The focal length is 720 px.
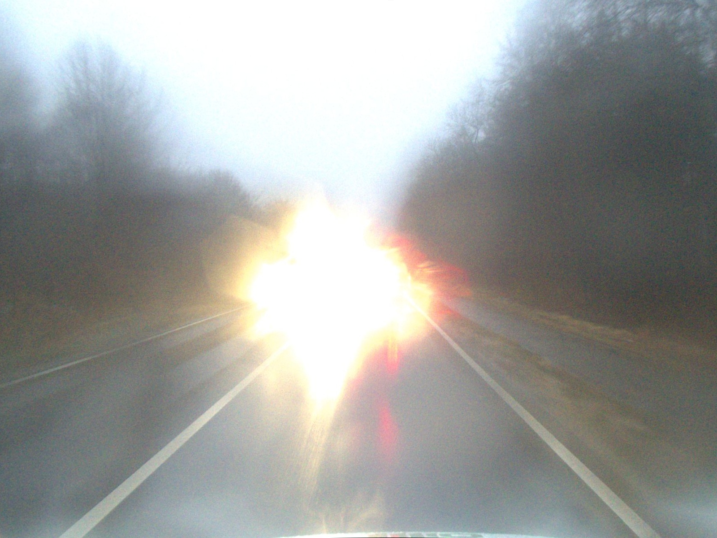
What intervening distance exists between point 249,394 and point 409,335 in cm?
1252

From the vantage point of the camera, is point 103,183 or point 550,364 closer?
point 550,364

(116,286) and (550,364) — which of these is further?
(116,286)

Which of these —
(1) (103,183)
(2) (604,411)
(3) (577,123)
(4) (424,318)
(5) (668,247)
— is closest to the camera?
(2) (604,411)

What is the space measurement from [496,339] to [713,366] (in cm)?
476

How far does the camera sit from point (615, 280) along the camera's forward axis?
2858 cm

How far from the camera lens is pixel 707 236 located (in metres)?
20.5

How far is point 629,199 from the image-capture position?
30.4 metres

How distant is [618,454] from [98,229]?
1272 inches

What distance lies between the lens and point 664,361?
12518 millimetres

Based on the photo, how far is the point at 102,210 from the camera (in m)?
35.0

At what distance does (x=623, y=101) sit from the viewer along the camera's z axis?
66.4ft

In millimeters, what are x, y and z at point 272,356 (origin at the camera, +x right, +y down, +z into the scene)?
(-1443, 1396, 12258)

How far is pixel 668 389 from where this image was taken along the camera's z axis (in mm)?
9498

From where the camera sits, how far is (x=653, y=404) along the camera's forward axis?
7769mm

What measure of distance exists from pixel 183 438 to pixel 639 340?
43.7 ft

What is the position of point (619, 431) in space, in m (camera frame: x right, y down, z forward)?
(2.54, 1.50, 6.96)

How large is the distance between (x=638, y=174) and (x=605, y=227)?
3766 mm

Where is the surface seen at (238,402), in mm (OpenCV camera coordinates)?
(-1399, 1488, 8524)

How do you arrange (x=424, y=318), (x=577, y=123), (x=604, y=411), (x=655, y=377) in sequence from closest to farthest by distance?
(x=604, y=411), (x=655, y=377), (x=424, y=318), (x=577, y=123)

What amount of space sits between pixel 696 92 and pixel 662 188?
8449 millimetres

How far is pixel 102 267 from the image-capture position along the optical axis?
1191 inches

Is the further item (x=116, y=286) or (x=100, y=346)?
(x=116, y=286)
